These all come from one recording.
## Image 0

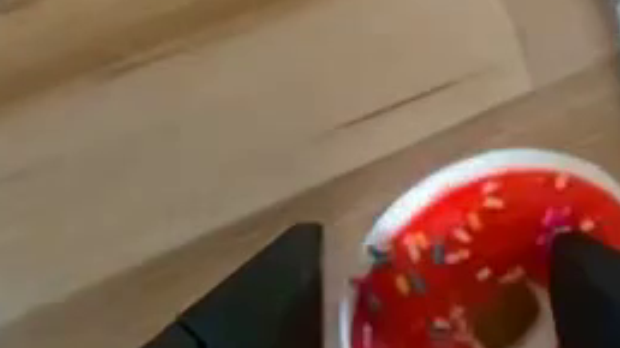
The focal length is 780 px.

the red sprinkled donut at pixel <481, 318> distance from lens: 4.5 in
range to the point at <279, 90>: 4.7 in
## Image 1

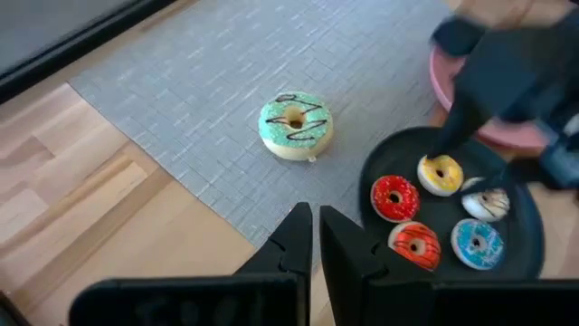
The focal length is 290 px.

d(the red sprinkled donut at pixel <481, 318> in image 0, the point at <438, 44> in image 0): 1.7 in
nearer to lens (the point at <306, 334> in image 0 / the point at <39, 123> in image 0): the point at <306, 334> in image 0
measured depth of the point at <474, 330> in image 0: 4.5 in
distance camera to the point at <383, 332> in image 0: 4.5 in
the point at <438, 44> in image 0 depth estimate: 4.7 in
